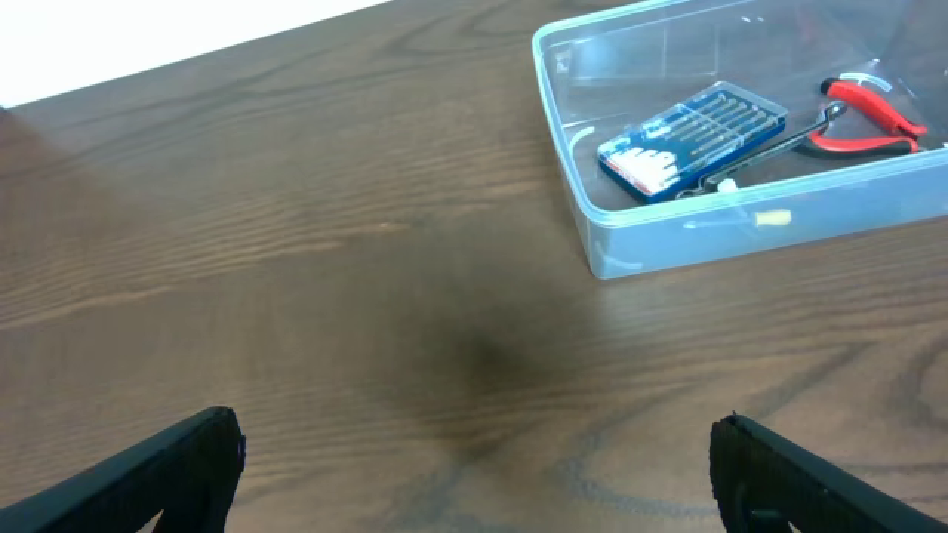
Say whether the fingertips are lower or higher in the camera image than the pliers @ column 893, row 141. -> lower
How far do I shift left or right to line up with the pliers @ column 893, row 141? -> right: 31.4 cm
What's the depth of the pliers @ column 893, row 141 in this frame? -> around 35.9 cm
